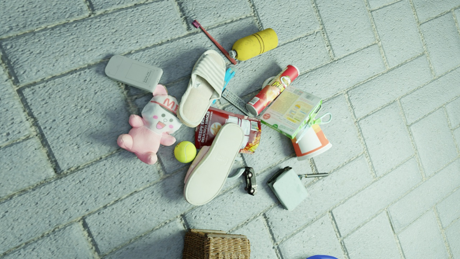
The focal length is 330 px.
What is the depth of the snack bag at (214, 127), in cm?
103.6
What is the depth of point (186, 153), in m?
0.946
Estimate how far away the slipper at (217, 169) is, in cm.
98.8
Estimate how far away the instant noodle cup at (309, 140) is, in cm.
112.2
